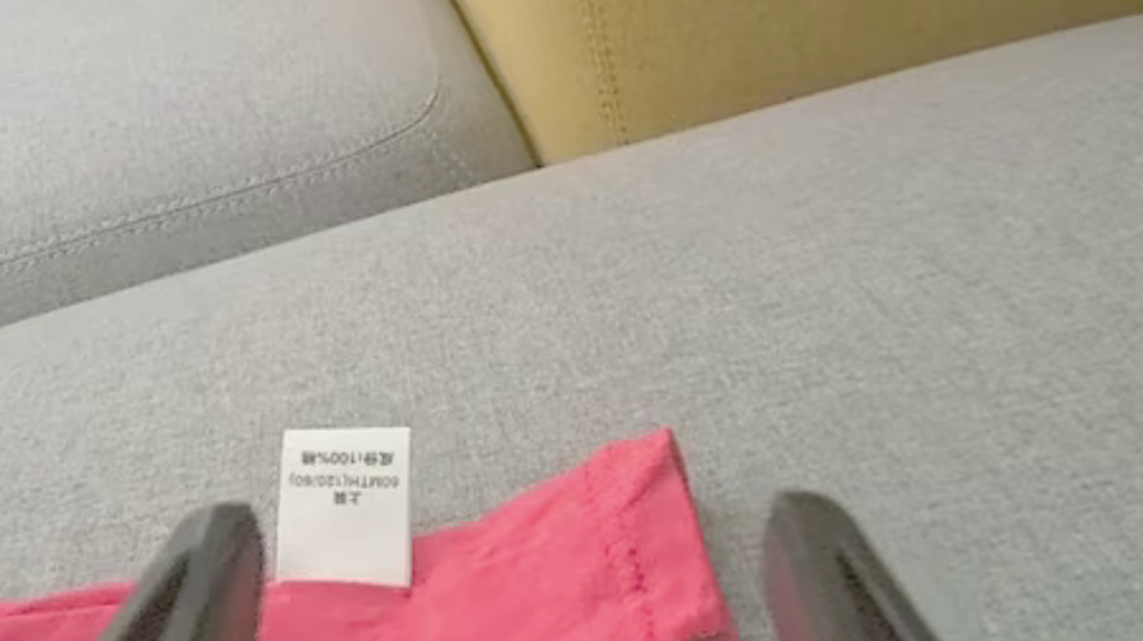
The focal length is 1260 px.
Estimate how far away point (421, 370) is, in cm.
31.8
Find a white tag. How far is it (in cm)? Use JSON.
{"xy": [342, 461], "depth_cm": 25.0}
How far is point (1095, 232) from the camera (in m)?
0.302
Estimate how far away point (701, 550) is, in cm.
22.4
